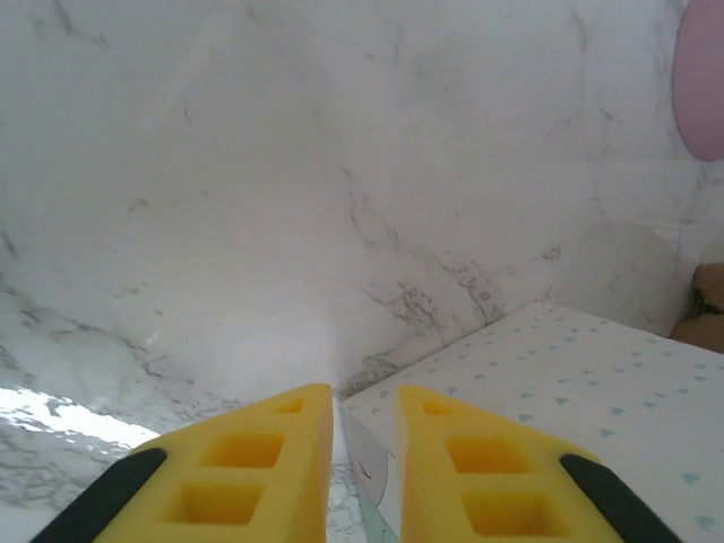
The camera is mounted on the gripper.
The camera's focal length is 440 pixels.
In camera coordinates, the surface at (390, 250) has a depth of 16.2 centimetres.
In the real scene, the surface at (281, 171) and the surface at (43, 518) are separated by 11.9 centimetres, point to point.
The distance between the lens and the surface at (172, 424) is 13.5 centimetres.
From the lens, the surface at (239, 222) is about 13.3 centimetres away.
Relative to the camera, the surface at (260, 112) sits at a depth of 13.0 centimetres.
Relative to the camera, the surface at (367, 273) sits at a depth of 15.9 centimetres.
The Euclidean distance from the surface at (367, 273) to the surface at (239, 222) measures 4.9 centimetres.
